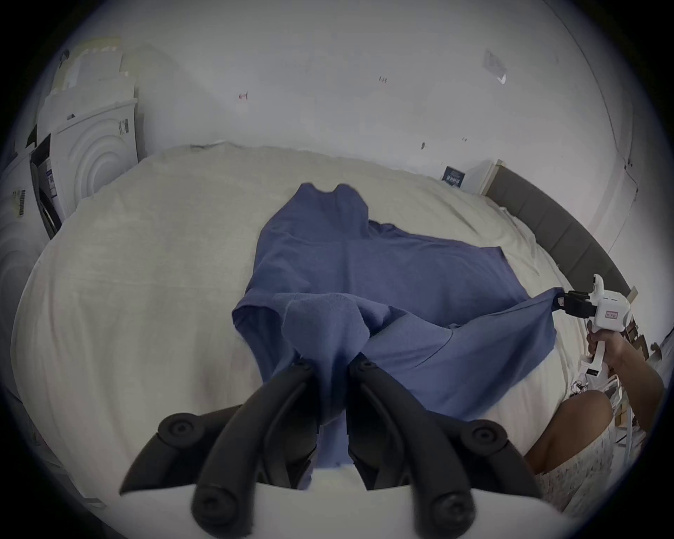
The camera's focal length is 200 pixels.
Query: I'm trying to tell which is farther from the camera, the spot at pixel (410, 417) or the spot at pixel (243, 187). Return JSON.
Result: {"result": "spot at pixel (243, 187)"}
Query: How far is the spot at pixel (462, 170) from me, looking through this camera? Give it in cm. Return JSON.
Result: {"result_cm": 104.2}
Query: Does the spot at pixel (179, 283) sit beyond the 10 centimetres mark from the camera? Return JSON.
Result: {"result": true}
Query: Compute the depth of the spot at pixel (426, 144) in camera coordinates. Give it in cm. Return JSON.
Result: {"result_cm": 91.9}
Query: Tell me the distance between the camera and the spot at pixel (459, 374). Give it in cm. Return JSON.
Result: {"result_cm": 19.0}
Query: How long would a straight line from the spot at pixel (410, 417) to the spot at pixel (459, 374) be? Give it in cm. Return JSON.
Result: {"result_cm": 19.9}
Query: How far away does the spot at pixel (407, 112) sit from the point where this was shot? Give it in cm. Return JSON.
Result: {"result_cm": 78.5}
